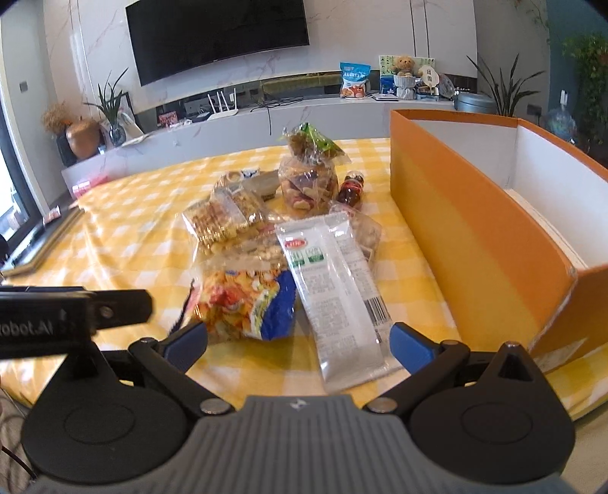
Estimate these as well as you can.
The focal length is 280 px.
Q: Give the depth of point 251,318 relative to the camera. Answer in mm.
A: 179 mm
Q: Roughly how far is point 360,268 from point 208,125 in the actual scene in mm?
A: 1709 mm
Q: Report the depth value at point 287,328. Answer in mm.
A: 184 mm
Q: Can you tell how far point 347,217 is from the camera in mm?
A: 239 mm
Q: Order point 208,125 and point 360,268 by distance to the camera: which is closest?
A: point 360,268
